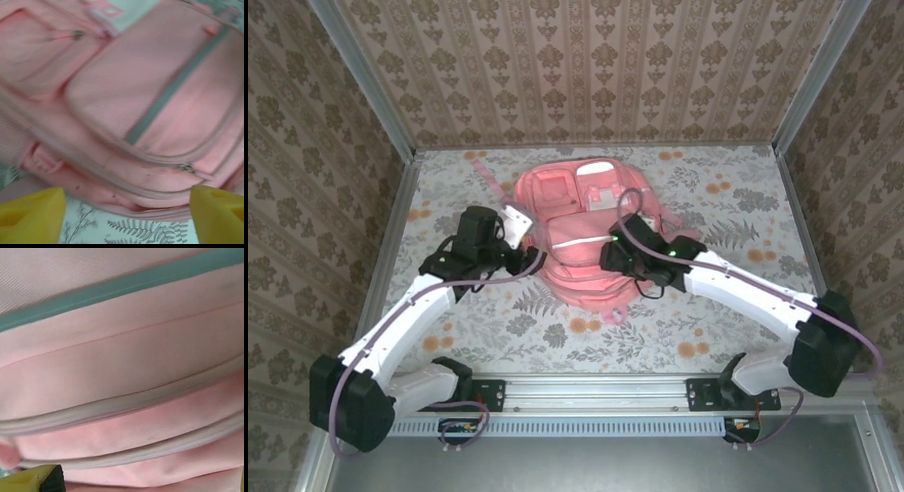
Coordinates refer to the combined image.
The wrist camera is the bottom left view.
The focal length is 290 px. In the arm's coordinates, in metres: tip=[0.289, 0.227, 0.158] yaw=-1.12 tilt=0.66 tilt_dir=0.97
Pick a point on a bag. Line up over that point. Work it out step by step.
Bag: pixel (131, 359)
Going straight down, the gripper lands at: (193, 447)
Gap right in the picture: about -0.024 m
Gap up in the picture: about 0.045 m
Picture right, in the arm's axes = (cos(yaw), sin(yaw)) = (cos(-1.12), sin(-1.12)) = (0.436, -0.900)
Picture up, in the arm's axes = (-sin(yaw), cos(yaw)) = (0.900, 0.436)
Move = gap right * picture right + gap up * picture up = -0.024 * (0.436, -0.900) + 0.045 * (0.900, 0.436) = (0.030, 0.041) m
New position = tip + move = (0.289, 0.227) + (0.030, 0.041) = (0.319, 0.268) m
Length of the move = sqrt(0.030^2 + 0.041^2) = 0.051 m
Lined up before moving (within 0.02 m)? 0.051 >= 0.02, so no
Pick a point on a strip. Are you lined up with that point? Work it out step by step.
Strip: pixel (109, 289)
Going straight down, the gripper lands at: (193, 447)
Gap right in the picture: about -0.034 m
Gap up in the picture: about 0.080 m
Picture right, in the arm's axes = (cos(yaw), sin(yaw)) = (cos(-1.12), sin(-1.12)) = (0.436, -0.900)
Picture up, in the arm's axes = (-sin(yaw), cos(yaw)) = (0.900, 0.436)
Move = gap right * picture right + gap up * picture up = -0.034 * (0.436, -0.900) + 0.080 * (0.900, 0.436) = (0.057, 0.065) m
New position = tip + move = (0.289, 0.227) + (0.057, 0.065) = (0.346, 0.292) m
Length of the move = sqrt(0.057^2 + 0.065^2) = 0.086 m
Lined up (within 0.02 m)? 0.086 >= 0.02, so no
